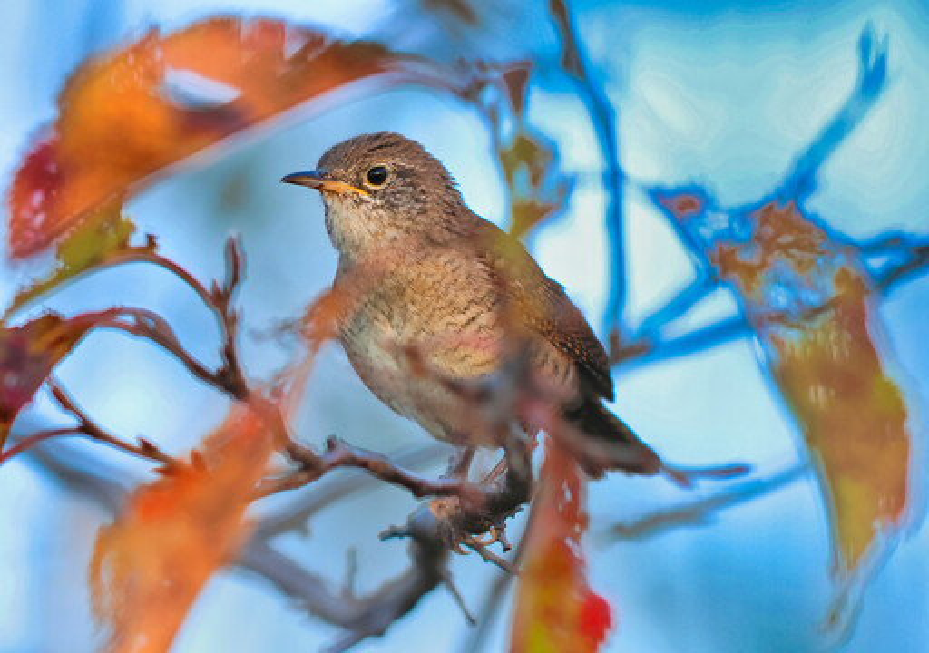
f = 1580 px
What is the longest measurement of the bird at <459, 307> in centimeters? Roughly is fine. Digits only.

11

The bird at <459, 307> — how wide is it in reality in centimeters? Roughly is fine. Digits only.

5

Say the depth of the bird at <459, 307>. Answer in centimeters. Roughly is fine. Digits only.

37

